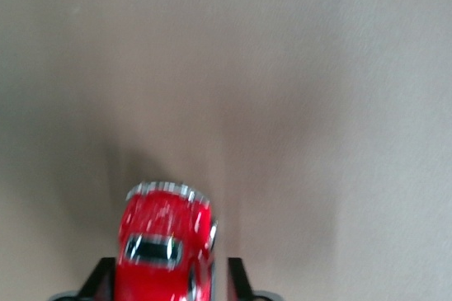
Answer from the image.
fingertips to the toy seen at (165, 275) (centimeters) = 4.0
